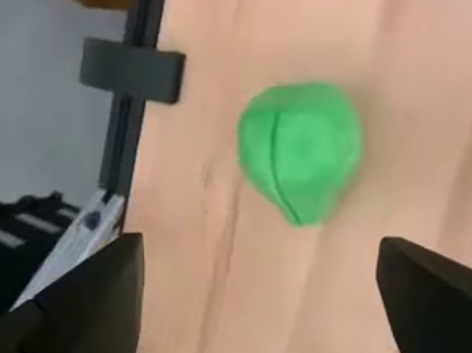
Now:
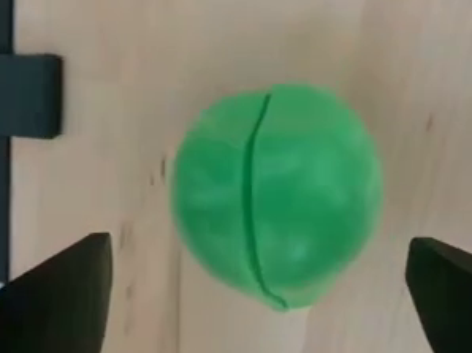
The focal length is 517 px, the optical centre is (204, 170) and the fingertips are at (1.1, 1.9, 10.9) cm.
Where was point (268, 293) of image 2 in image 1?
[288, 207]
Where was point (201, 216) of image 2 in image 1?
[252, 154]
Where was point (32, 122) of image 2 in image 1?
[161, 93]
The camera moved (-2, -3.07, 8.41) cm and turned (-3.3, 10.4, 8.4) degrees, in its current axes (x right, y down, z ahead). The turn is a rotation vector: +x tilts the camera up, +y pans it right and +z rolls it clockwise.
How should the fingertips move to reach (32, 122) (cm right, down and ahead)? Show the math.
In image 1: (161, 93)
Lens distortion: small
Corrected for the turn = (161, 93) rotated by (3.3, -10.4, -8.4) degrees = (50, 74)
Parallax in y = 74 - 122 = -48 px
Pixels from centre = 74 - 170 = -96 px
Depth = (focal length * move down - pixels from centre * move ahead) / parallax = (517 * (-3.07) - (-96) * 8.41) / (-48) = (-1587.19 - (-807.36)) / (-48) = -779.83 / (-48) = 16.2 cm
Right of the camera = (x - centre x) * depth / focal length = (32 - 204) * 16.2 / 517 = -5.4 cm
Down from the camera = (y - centre y) * depth / focal length = (122 - 170) * 16.2 / 517 = -1.5 cm
From the fingertips = (right, down, depth) - fingertips = (-5.4, -1.5, 16.2) - (1.1, 1.9, 10.9) = (-6.5, -3.4, 5.3) cm
If I closed now, would that point be between the fingertips? no
